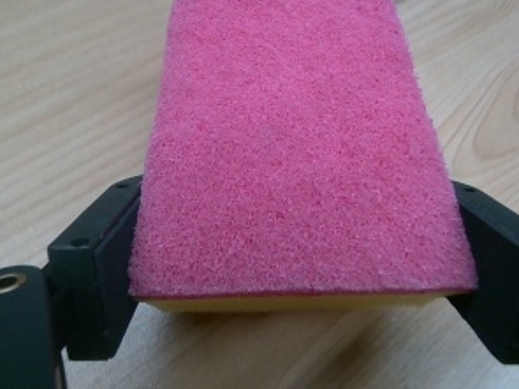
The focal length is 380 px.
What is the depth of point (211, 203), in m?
0.073
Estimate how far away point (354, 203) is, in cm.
7.2
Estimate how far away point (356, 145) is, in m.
0.078
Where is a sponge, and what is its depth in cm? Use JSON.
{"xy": [301, 217], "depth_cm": 7.1}
